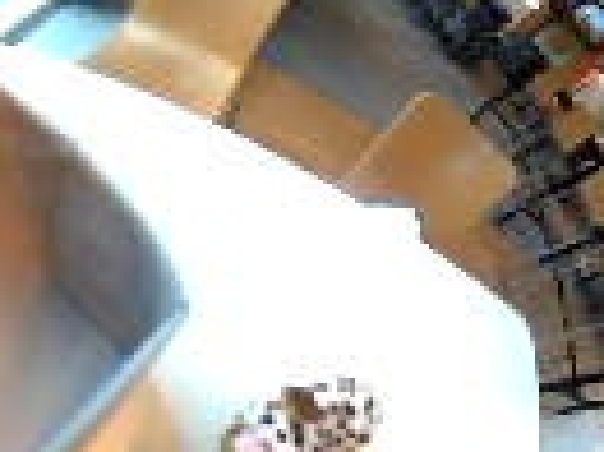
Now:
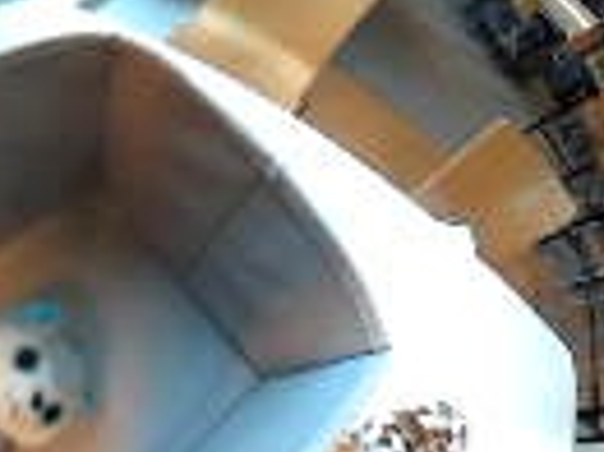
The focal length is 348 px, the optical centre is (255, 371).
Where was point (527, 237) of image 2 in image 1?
[472, 212]
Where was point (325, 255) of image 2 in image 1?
[118, 219]
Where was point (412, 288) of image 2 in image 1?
[319, 264]
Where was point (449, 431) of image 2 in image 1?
[350, 405]
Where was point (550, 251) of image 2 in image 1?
[512, 228]
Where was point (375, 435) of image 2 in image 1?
[258, 414]
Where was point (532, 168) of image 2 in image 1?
[463, 139]
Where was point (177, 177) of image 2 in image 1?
[18, 177]
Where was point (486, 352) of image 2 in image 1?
[416, 325]
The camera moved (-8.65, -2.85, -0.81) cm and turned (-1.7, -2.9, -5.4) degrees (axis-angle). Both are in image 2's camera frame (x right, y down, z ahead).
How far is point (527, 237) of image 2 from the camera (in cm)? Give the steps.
Match in image 1: (472, 212)
Lens distortion: too large to triangulate
Depth by eye ≈ 75.0 cm
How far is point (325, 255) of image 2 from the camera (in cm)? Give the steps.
Match in image 1: (118, 219)
Lens distortion: too large to triangulate
Depth by eye ≈ 16.5 cm
